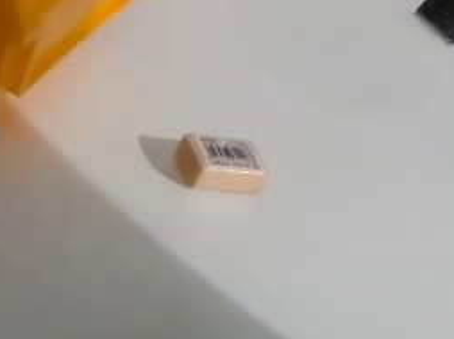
1. How long does the small tan eraser measure from end to end?
3.5 cm
